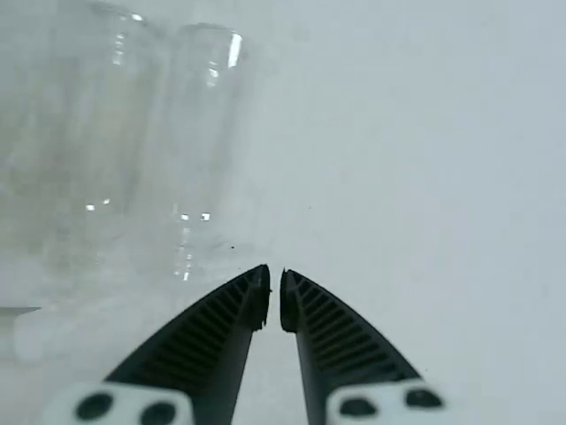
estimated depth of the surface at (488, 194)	26.7 cm
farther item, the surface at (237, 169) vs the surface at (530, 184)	The surface at (530, 184)
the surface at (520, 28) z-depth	26.7 cm
